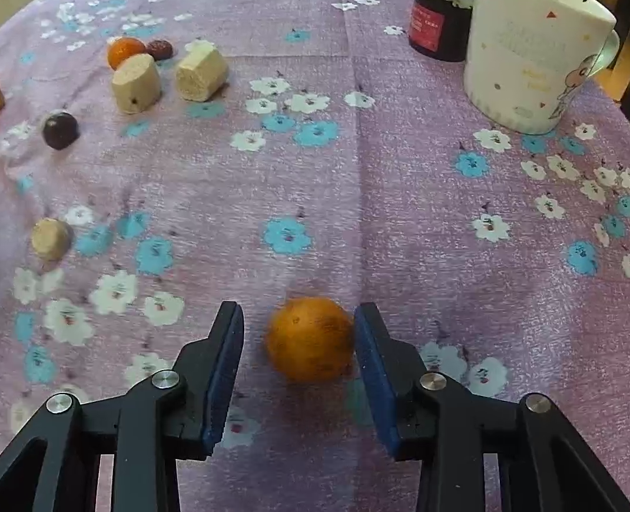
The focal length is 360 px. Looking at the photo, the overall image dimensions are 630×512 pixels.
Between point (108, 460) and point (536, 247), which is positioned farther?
point (536, 247)

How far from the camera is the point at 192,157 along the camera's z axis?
0.20m

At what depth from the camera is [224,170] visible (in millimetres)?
191

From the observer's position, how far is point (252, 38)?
27.3 centimetres

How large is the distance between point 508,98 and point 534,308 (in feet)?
0.45

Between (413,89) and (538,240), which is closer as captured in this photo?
(538,240)

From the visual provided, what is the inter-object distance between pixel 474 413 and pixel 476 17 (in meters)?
0.23

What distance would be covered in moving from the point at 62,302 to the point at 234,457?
0.11m

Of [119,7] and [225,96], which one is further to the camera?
[119,7]

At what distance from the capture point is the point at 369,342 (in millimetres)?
100

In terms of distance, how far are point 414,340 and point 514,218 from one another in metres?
0.09

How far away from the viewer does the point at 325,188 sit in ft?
0.61

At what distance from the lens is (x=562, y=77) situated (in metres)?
0.16

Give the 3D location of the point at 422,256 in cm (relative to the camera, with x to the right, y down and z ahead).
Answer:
(5.1, 0.1, 16.6)

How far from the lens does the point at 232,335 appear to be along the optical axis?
4.11 inches

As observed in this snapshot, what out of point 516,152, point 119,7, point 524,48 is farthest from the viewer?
point 119,7

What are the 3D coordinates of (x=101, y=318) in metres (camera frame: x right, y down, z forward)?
(-0.098, 0.031, 0.146)

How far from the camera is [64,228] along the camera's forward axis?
6.40 inches

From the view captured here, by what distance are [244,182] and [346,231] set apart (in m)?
0.06

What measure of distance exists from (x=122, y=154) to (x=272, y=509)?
20.8 cm

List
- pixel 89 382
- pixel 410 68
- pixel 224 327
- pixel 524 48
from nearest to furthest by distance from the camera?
pixel 224 327, pixel 89 382, pixel 524 48, pixel 410 68

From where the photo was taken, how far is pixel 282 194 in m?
0.18

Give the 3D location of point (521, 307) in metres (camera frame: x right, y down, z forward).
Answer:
(0.097, 0.026, 0.150)
